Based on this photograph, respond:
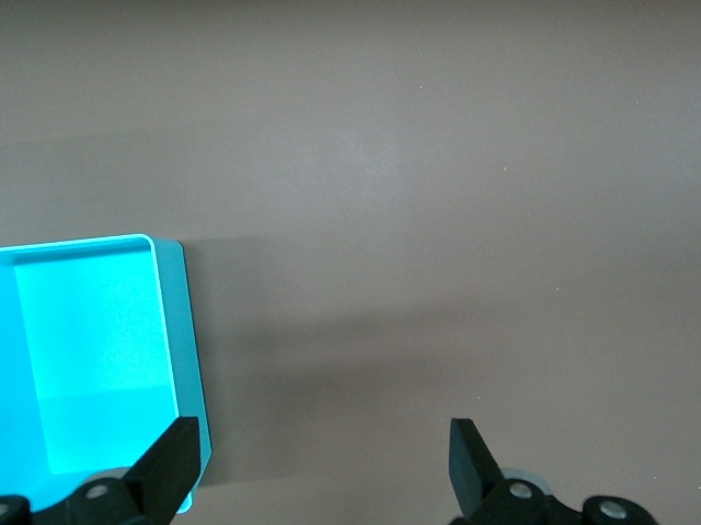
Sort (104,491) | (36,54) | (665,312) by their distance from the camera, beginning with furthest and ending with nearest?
(665,312) > (36,54) > (104,491)

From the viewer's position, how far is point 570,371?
57.4 cm

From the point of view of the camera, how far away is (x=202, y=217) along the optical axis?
1.790ft

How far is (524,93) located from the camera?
53.9 cm

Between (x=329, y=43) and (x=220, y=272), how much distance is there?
32.3 cm

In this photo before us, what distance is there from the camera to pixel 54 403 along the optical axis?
560 millimetres

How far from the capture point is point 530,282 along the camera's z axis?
562 mm

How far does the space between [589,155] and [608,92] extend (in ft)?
0.272

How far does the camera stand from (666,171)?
55.1 centimetres

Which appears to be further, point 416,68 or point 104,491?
point 416,68

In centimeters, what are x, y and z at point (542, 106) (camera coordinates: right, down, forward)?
(24.2, -20.6, 54.1)

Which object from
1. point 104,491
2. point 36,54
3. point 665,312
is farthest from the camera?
point 665,312

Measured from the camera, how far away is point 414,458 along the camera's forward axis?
1.910 feet

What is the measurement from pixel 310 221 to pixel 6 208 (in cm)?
39.1

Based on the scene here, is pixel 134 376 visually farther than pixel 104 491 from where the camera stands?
Yes

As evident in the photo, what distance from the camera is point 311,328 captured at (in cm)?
56.2

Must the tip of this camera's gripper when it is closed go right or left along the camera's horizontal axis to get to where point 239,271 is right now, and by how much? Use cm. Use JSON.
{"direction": "left", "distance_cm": 13.9}

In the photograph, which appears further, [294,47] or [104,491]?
[294,47]

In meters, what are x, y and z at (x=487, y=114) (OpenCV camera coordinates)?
(0.171, -0.196, 0.540)

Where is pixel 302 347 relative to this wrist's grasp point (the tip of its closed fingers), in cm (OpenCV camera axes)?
(-5.7, 4.4, 40.0)

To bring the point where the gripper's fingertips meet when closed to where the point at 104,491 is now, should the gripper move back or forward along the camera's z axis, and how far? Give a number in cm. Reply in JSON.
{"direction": "back", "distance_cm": 6.2}

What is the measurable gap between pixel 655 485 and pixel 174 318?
2.249 feet

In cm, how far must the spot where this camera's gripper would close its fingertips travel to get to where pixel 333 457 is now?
46.1

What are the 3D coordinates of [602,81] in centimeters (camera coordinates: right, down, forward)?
(31.9, -23.9, 53.9)

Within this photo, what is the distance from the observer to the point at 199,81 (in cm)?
53.0

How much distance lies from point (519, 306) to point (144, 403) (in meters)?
0.517

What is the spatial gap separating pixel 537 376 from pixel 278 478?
1.248ft
